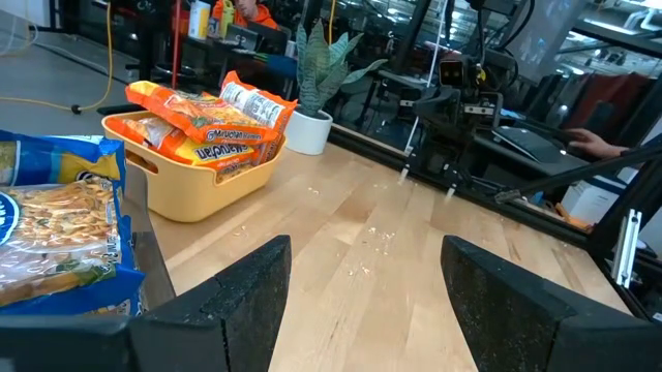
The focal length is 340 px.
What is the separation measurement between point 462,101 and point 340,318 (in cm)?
41.6

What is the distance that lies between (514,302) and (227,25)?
2541 millimetres

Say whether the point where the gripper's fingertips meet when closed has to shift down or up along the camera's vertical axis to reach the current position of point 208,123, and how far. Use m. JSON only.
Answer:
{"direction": "up", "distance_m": 0.089}

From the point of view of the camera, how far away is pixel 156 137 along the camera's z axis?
357 millimetres

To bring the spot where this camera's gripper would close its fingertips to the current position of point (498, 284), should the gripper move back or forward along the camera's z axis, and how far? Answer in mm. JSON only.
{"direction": "back", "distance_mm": 35}

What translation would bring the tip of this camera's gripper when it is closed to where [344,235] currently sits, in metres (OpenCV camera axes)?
(0.005, 0.044, 0.356)

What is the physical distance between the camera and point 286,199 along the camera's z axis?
501mm

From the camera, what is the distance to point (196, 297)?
0.214 ft

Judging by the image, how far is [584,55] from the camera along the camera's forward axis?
3.243 meters

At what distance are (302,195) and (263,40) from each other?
2.026 m

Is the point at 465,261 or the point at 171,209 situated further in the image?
the point at 171,209

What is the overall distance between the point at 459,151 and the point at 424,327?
465 mm

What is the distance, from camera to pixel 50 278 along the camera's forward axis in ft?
0.459

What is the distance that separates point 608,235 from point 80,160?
2.792 ft

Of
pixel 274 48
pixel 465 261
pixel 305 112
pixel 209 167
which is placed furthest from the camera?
pixel 274 48

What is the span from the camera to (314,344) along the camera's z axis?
0.288m

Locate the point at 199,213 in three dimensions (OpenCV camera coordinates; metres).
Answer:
(-0.148, 0.026, 0.368)

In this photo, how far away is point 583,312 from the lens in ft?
0.195

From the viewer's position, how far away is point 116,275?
0.152m

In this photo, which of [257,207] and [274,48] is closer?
[257,207]

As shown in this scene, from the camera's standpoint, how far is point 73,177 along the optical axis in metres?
0.208

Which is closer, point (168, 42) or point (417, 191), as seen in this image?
point (417, 191)

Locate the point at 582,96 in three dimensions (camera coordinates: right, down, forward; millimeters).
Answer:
(2549, -955, 3393)

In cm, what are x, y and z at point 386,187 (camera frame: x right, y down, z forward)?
(10.4, -0.4, 66.9)

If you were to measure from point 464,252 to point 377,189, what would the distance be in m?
0.560

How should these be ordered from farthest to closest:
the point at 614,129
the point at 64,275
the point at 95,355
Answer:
the point at 614,129 → the point at 64,275 → the point at 95,355

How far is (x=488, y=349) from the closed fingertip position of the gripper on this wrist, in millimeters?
45
